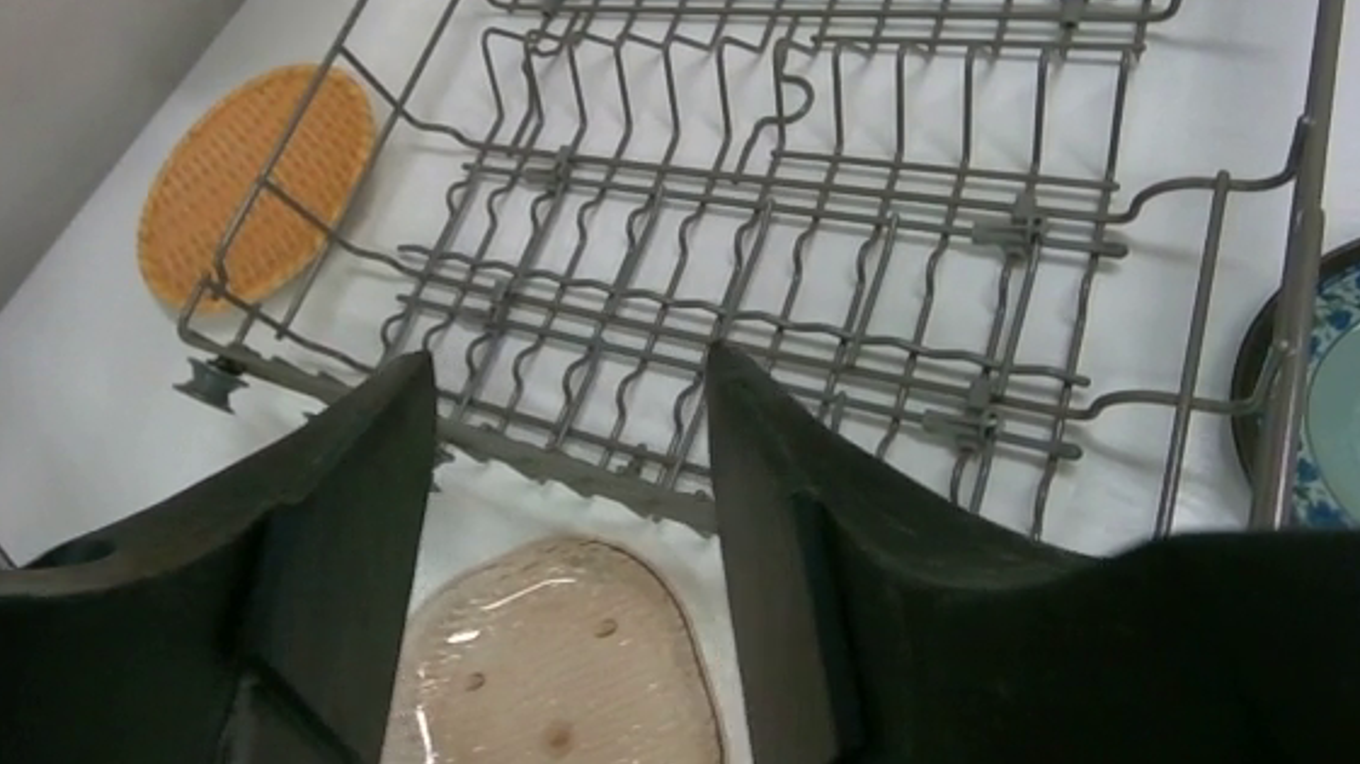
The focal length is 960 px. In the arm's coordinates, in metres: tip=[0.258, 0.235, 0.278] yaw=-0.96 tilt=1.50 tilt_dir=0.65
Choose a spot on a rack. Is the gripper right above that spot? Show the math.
Rack: pixel (779, 8)
Spot straight below the gripper: (875, 674)
Offset right in the picture ≈ 0.008 m, after correcting for the viewing angle (in raw pixels, the point is left of the landing spot)
Offset up in the picture ≈ 0.319 m
Picture right, in the arm's axes = (cos(yaw), sin(yaw)) = (cos(-0.96), sin(-0.96)) = (0.574, -0.819)
Picture up, in the arm's axes = (-sin(yaw), cos(yaw)) = (0.819, 0.574)
Move = offset right × picture right + offset up × picture up = 0.008 × (0.574, -0.819) + 0.319 × (0.819, 0.574) = (0.266, 0.177) m
New position = tip + move = (0.258, 0.235) + (0.266, 0.177) = (0.524, 0.412) m
Length of the move = √(0.266² + 0.177²) = 0.320 m
Lined up (within 0.02 m)? 0.320 ≥ 0.02, so no
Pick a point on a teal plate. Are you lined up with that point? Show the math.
Teal plate: pixel (1334, 464)
Spot straight below the gripper: (875, 674)
Offset right in the picture ≈ 0.159 m
Offset up in the picture ≈ 0.049 m
Picture right, in the arm's axes = (cos(yaw), sin(yaw)) = (cos(-0.96), sin(-0.96)) = (0.574, -0.819)
Picture up, in the arm's axes = (-sin(yaw), cos(yaw)) = (0.819, 0.574)
Move = offset right × picture right + offset up × picture up = 0.159 × (0.574, -0.819) + 0.049 × (0.819, 0.574) = (0.131, -0.102) m
New position = tip + move = (0.258, 0.235) + (0.131, -0.102) = (0.389, 0.133) m
Length of the move = √(0.131² + (-0.102)²) = 0.166 m
Lined up (within 0.02 m)? 0.166 ≥ 0.02, so no
